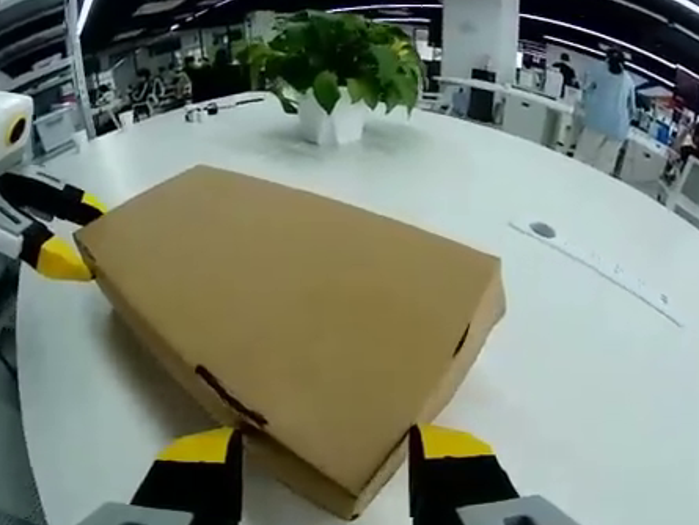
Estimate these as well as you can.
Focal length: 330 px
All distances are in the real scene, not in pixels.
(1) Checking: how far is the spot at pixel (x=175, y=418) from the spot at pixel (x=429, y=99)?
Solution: Somewhere around 440.6 cm.
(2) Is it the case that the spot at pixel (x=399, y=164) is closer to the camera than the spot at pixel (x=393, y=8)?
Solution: yep
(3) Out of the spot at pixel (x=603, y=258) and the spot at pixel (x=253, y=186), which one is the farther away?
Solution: That's the spot at pixel (x=603, y=258).
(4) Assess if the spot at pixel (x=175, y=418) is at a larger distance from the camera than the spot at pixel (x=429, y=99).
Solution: nope
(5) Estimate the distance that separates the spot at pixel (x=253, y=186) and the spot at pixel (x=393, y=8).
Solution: About 692.6 cm.
